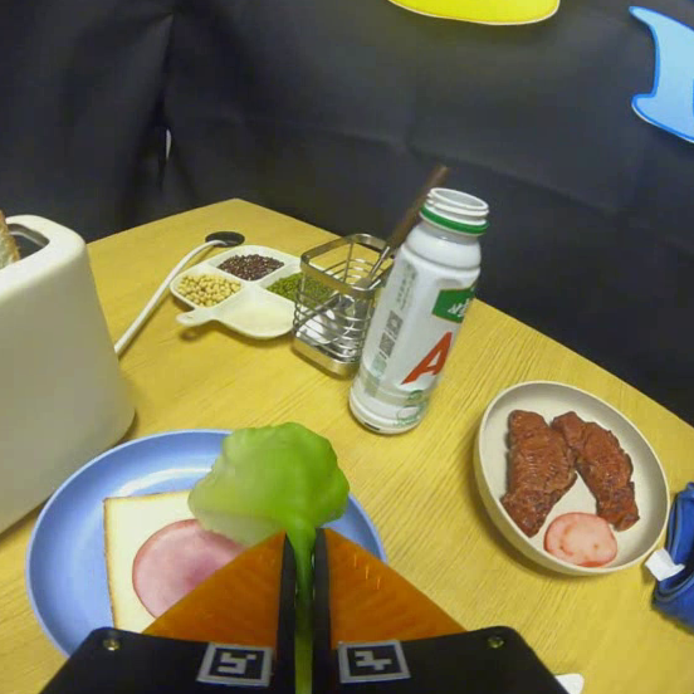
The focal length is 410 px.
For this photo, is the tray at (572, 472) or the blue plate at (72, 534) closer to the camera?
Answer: the blue plate
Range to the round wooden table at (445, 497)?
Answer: 26.1 centimetres
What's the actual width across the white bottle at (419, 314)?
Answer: 5.9 centimetres
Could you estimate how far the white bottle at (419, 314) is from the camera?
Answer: 24.0 centimetres
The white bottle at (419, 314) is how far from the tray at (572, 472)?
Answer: 19.1 centimetres
